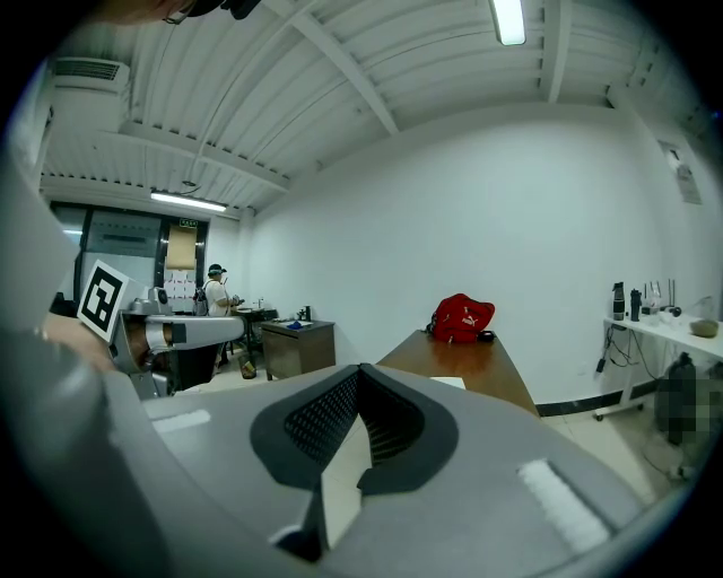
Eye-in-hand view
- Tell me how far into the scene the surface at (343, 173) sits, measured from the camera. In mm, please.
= 1769
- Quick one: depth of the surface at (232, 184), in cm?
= 221.3
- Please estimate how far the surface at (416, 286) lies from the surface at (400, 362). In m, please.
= 0.733
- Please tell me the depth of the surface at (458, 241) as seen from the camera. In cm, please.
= 115.7
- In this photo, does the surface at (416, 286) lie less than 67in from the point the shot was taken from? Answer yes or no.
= Yes
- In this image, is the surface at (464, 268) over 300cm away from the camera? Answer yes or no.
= No
